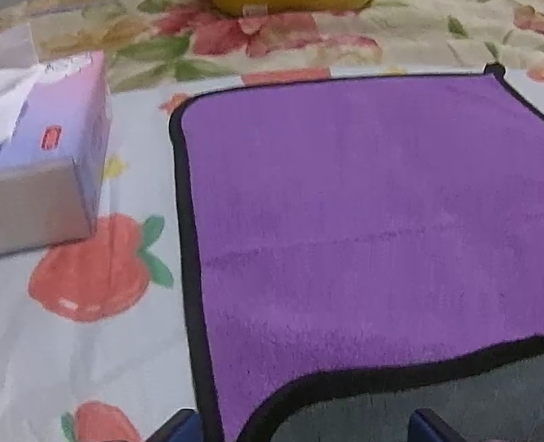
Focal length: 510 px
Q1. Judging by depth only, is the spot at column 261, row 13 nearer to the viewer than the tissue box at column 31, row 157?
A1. No

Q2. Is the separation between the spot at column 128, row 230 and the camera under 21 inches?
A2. Yes

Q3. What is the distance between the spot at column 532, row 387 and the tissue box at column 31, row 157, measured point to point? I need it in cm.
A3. 25.7

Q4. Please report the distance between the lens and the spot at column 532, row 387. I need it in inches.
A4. 6.8

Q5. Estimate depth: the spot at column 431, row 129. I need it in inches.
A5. 13.8

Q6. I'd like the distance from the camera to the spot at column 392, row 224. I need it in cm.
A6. 27.1

